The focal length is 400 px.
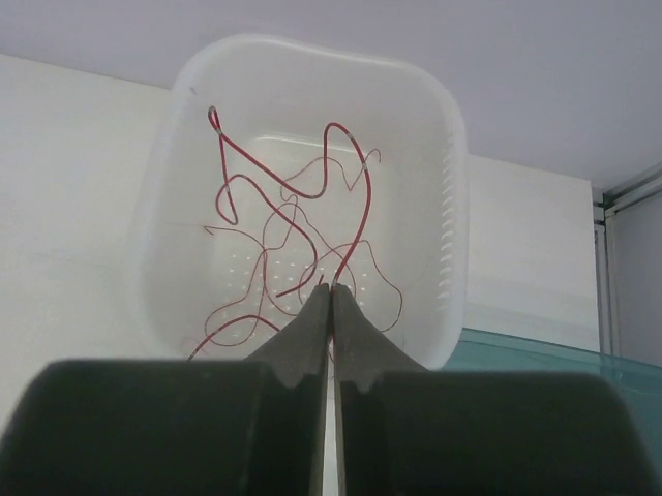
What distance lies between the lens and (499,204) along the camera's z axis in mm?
588

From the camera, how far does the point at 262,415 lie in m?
0.035

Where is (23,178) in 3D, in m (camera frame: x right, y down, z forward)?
(-0.390, -0.087, 0.500)

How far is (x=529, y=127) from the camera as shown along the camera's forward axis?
0.529 meters

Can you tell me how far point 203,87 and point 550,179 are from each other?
0.516 m

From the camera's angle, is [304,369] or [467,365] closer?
[304,369]

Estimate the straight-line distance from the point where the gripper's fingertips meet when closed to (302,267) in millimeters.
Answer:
359

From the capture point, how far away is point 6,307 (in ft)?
1.466

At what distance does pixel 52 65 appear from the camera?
1.836ft

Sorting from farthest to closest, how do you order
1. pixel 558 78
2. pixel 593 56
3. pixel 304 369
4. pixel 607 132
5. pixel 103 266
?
pixel 607 132, pixel 103 266, pixel 558 78, pixel 593 56, pixel 304 369

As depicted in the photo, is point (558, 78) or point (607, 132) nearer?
point (558, 78)

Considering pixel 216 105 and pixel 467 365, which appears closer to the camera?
pixel 216 105

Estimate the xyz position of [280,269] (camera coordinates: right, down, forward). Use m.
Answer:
(-0.064, 0.026, 0.502)

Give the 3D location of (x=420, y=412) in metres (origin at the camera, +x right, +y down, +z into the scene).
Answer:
(0.007, 0.013, 0.031)

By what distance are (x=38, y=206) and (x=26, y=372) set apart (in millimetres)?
200

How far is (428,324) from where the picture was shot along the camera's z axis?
37.9 cm

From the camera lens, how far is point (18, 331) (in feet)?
1.445

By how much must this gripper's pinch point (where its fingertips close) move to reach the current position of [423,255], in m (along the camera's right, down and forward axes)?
(0.102, -0.009, 0.292)

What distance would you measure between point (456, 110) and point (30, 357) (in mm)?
543

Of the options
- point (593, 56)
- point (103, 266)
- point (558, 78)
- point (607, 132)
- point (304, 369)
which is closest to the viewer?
point (304, 369)

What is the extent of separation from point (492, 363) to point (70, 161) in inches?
23.23

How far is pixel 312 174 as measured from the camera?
55.4 cm

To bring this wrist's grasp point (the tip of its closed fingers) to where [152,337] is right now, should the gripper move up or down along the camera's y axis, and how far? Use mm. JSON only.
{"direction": "down", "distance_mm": 53}

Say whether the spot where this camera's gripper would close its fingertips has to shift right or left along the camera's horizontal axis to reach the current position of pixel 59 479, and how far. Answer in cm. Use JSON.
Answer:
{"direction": "left", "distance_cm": 1.8}

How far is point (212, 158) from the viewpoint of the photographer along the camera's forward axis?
18.72 inches

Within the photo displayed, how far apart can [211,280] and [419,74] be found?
0.340m

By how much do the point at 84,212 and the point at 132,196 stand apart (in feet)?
0.197
